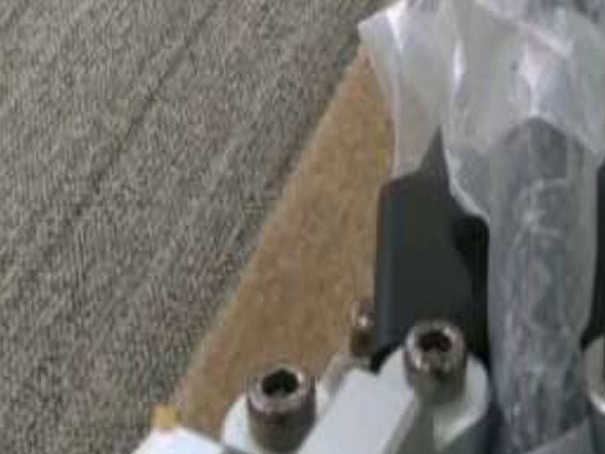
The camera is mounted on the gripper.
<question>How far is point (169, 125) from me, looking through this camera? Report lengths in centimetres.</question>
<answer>around 48.0 centimetres</answer>
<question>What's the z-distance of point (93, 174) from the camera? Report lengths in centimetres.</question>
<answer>around 46.8 centimetres</answer>
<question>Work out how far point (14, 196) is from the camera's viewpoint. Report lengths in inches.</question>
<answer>around 18.2 inches</answer>
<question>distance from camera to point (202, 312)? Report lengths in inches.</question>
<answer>around 16.9 inches</answer>
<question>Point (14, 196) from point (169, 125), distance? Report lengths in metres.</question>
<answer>around 0.090 metres</answer>
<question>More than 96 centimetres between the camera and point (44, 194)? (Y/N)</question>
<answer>N</answer>
